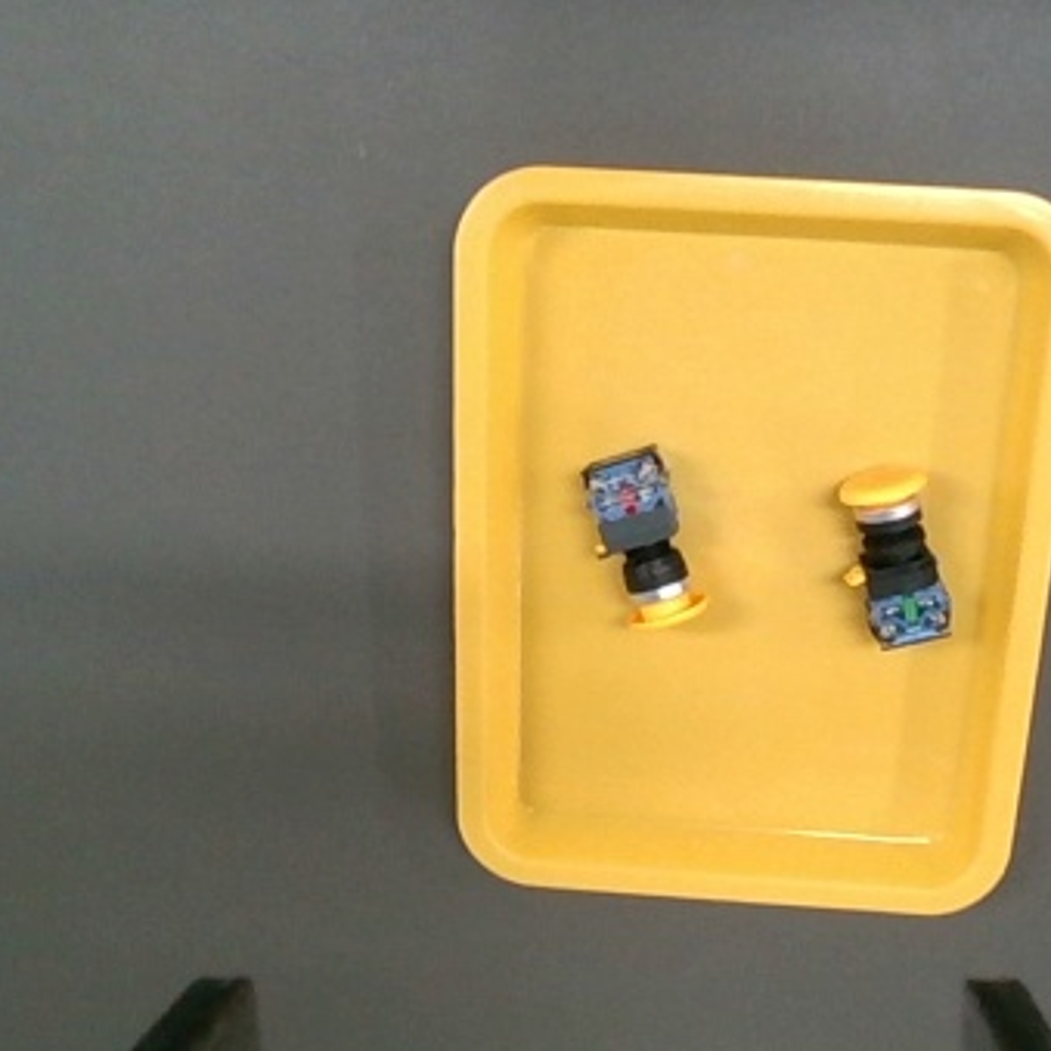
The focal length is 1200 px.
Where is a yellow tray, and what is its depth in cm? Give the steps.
Location: (761, 537)
Edge pixels: (735, 901), (778, 179)
Span in the image = √((778 − 735)² + (901 − 179)²) = 723 px
Real span ≈ 33.4 cm
Distance from the camera = focal length × real span ÷ span in the image = 1200 × 33.4 ÷ 723 = 55.4 cm
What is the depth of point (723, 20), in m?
0.498
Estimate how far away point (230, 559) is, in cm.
58.0
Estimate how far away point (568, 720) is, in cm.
59.0
